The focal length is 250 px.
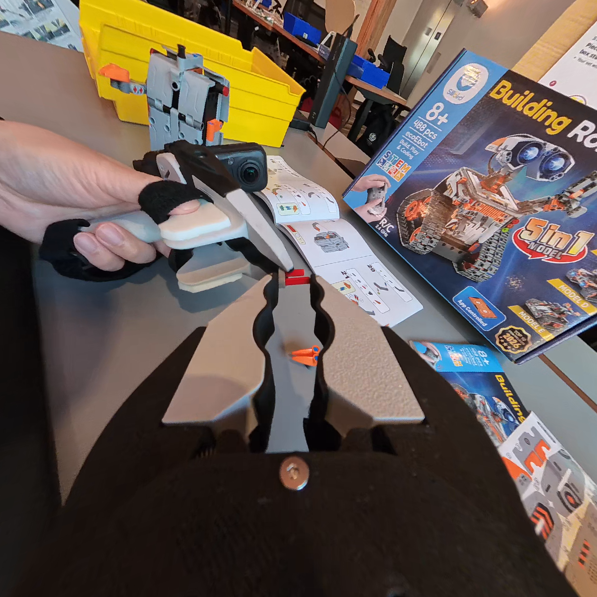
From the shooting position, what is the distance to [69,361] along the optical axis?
0.515ft

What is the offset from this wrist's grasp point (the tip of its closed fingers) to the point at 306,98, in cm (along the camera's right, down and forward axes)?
(9.4, -223.2, 265.7)

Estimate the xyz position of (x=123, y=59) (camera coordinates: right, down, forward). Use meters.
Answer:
(-0.213, -0.291, 0.305)

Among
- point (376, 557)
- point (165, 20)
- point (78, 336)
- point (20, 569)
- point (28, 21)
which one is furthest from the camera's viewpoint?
point (28, 21)

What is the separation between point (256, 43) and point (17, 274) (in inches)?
150.26

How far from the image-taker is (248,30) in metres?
2.787

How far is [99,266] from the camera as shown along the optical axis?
16.6cm

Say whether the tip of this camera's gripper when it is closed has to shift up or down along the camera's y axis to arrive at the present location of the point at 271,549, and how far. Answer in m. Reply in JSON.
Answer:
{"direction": "down", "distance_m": 0.054}

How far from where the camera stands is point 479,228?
301 mm

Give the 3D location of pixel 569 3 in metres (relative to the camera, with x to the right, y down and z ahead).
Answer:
(4.629, -5.027, 4.273)

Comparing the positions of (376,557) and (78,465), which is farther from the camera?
(78,465)

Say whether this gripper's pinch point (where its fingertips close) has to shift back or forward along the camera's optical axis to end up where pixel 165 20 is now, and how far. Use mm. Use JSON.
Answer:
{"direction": "forward", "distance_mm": 277}

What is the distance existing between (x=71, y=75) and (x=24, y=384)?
50.7cm

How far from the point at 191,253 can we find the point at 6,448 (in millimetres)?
133

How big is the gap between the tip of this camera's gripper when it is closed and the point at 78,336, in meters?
0.151

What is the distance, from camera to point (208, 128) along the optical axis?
0.264 meters

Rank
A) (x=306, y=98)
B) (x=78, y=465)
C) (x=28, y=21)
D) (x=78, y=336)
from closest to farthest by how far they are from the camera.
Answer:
(x=78, y=465) < (x=78, y=336) < (x=28, y=21) < (x=306, y=98)

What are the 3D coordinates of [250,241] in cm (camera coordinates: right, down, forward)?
(-3.5, -4.1, 17.9)

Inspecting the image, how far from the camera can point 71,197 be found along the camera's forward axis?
0.145 metres

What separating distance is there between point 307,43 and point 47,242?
3.013m

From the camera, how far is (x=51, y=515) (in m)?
0.109

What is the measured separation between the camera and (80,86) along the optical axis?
0.377m

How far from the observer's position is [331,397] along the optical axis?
2.76 inches

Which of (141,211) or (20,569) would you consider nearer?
(20,569)

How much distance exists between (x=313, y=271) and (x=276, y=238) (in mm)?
143

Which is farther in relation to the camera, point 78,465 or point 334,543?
point 78,465

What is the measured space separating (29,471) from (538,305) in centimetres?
41.9
